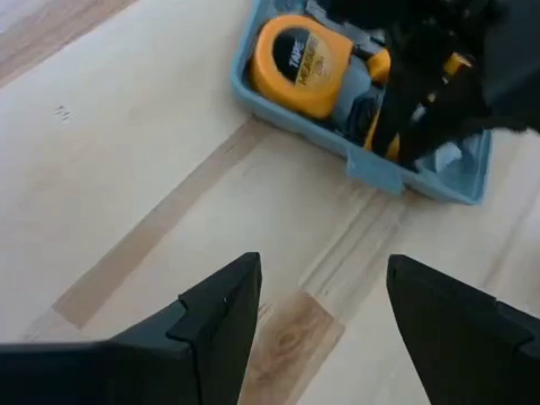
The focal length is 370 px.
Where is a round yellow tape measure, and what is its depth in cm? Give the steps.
Location: (300, 57)
Edge pixels: (255, 49), (343, 78)
Apparent size = √((343 - 255)² + (78 - 49)²) = 93 px
True size ≈ 5.6 cm
Depth = focal length · true size / apparent size = 370 · 5.6 / 93 = 22.3 cm
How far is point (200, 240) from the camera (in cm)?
20.9
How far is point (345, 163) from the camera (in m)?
0.255
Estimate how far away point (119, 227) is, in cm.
19.3
